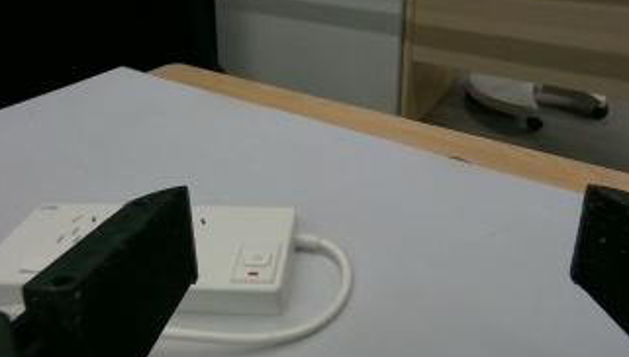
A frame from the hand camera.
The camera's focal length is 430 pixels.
Prompt: Which of the two, pixel (x=59, y=140) or pixel (x=475, y=308), is further from the camera?
Response: Pixel (x=59, y=140)

Prompt: So is pixel (x=200, y=87) further from the camera than 47 cm, would you say?
Response: Yes

Prompt: Looking at this photo, is pixel (x=96, y=108) farther from the camera than pixel (x=616, y=36)?
Response: No

Prompt: Guess how far pixel (x=475, y=291) is from the lens. Give it in centimetres.
Response: About 29.1 cm

